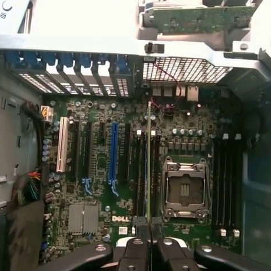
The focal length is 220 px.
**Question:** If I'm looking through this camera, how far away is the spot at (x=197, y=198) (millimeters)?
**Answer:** 348 mm

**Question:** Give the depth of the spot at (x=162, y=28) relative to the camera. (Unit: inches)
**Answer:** 14.1 in

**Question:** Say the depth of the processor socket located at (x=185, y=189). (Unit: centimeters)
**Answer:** 34.9 cm

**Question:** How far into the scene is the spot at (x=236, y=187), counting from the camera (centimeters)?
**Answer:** 35.0 cm

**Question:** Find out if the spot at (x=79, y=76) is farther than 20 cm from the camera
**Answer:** yep

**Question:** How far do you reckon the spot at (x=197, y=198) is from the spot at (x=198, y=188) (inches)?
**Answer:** 0.6 in

